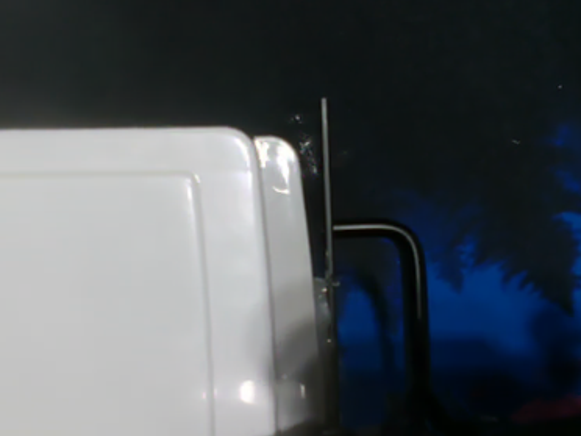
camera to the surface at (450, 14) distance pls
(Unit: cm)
37.0

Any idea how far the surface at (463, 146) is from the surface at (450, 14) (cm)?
6.8

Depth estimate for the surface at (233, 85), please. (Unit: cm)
37.2

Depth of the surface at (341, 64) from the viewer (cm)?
37.1

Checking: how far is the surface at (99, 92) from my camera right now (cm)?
37.4

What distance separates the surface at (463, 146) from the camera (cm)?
36.9

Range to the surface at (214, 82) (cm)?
37.2

